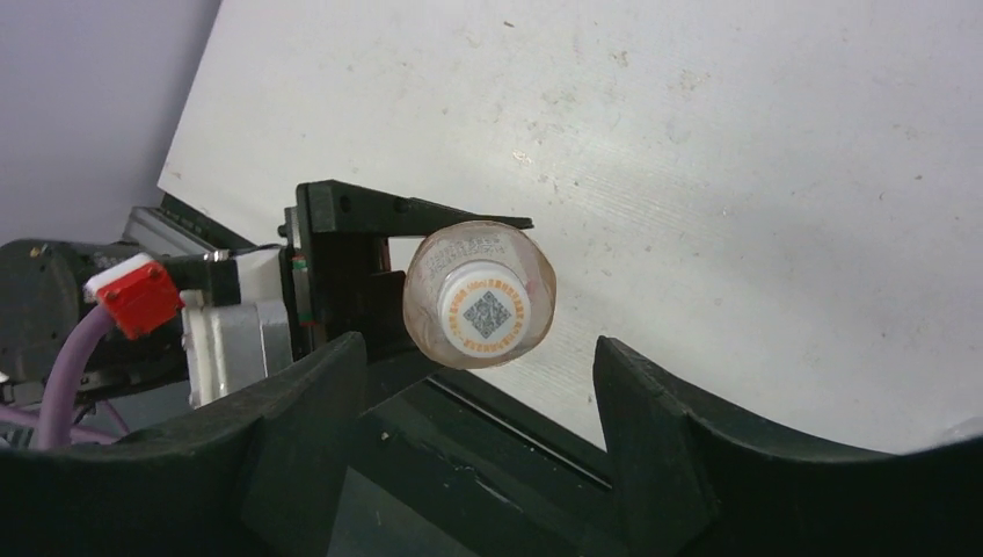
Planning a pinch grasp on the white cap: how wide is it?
about 29 millimeters
